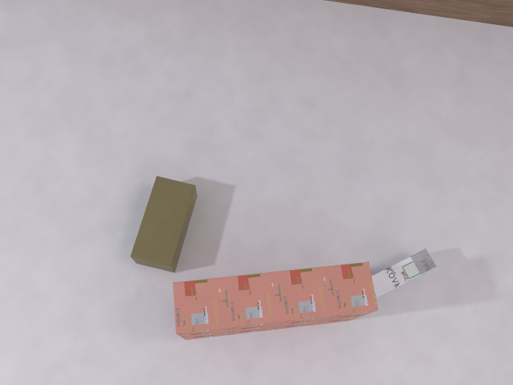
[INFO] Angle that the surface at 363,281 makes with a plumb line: 90 degrees
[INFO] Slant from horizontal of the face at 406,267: 0 degrees
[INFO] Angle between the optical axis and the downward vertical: 19 degrees
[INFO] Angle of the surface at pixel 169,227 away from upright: 90 degrees
